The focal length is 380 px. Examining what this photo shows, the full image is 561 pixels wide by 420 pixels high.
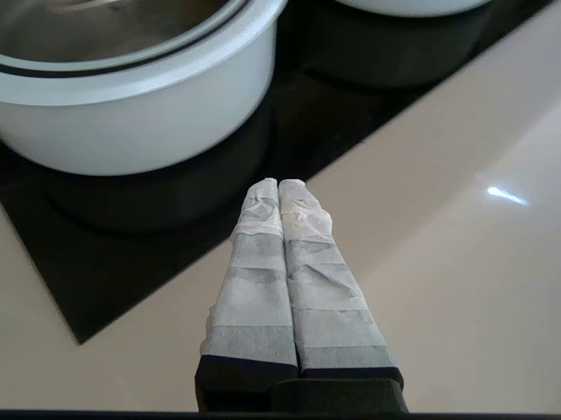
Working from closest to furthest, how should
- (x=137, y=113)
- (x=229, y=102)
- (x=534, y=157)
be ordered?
(x=137, y=113)
(x=229, y=102)
(x=534, y=157)

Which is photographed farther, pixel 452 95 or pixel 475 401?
pixel 452 95

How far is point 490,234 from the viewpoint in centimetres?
35.5

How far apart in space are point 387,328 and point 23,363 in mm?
285

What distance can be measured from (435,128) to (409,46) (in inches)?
5.22

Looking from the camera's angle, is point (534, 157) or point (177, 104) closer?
point (177, 104)

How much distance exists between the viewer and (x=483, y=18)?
51.1 cm

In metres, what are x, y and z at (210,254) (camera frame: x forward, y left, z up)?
(0.329, 0.062, -0.039)

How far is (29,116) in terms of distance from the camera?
0.27 metres

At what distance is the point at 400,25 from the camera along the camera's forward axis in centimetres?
50.0

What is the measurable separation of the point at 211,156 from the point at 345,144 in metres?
0.14

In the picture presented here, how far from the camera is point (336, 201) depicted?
1.190 feet

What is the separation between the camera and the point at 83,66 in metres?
0.26

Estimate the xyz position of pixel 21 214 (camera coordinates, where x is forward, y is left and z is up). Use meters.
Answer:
(0.332, 0.242, -0.004)

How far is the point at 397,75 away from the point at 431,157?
11.8 cm

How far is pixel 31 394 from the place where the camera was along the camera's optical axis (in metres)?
0.26

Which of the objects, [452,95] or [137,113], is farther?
[452,95]

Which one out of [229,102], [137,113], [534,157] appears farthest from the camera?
[534,157]

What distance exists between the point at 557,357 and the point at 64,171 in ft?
1.49

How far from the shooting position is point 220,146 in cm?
38.8

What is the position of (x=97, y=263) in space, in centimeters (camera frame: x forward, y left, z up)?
(31.5, 15.9, -4.7)

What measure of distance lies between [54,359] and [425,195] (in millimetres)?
350

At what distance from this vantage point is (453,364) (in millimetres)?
298
